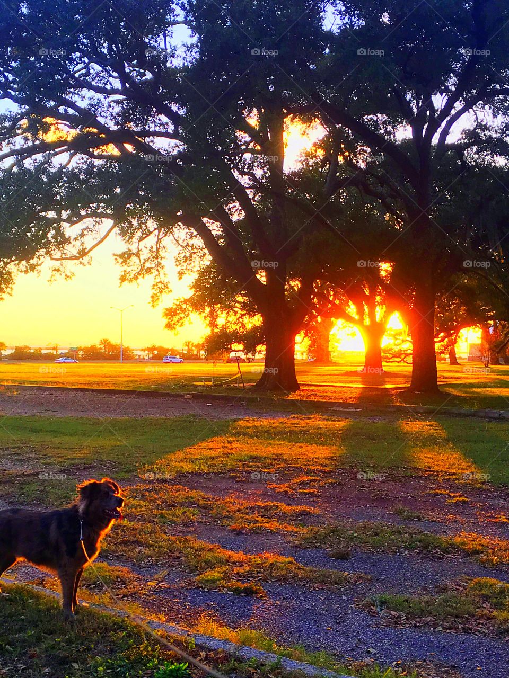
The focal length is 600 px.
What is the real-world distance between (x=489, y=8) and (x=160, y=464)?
17.0m

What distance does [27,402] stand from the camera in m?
23.0

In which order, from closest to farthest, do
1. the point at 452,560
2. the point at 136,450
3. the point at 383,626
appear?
1. the point at 383,626
2. the point at 452,560
3. the point at 136,450

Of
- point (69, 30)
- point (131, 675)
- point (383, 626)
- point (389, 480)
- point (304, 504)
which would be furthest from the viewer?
point (69, 30)

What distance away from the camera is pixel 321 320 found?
64.3 m

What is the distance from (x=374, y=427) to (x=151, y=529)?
10851 mm

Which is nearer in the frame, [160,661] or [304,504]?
[160,661]

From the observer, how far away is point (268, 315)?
1080 inches

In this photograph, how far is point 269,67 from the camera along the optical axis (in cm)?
1889

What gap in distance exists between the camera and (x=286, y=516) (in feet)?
25.7

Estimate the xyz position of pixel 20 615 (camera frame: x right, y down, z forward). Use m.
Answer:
(-1.81, 2.14, 4.64)

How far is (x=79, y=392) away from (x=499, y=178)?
19.8m

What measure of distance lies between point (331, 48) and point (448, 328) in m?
36.2

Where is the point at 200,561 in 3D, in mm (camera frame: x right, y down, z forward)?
(-536, 2215, 5977)

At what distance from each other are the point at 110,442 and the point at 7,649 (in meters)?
9.57

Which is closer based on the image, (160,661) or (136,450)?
(160,661)

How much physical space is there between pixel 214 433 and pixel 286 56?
1183cm

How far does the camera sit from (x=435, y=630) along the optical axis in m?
4.57

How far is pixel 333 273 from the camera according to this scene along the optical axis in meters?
28.0

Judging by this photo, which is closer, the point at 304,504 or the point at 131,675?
the point at 131,675

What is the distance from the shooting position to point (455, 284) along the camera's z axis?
31.0 meters

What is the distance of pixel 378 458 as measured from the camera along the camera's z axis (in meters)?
12.1

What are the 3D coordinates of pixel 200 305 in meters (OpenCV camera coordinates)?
(-3.43, -2.14, 38.22)
